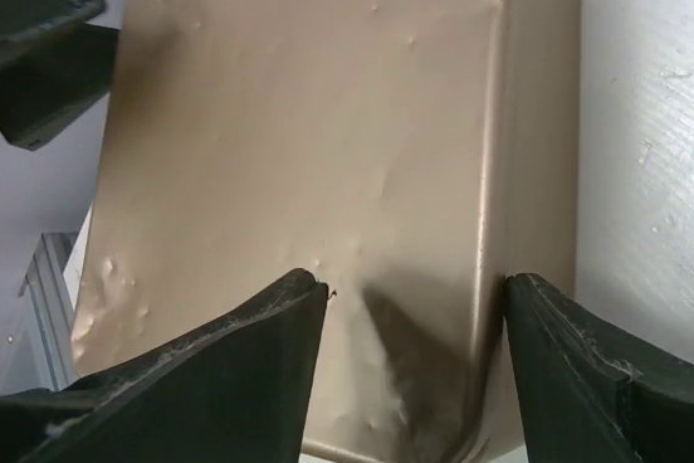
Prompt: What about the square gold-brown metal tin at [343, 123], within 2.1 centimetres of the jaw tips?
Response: nope

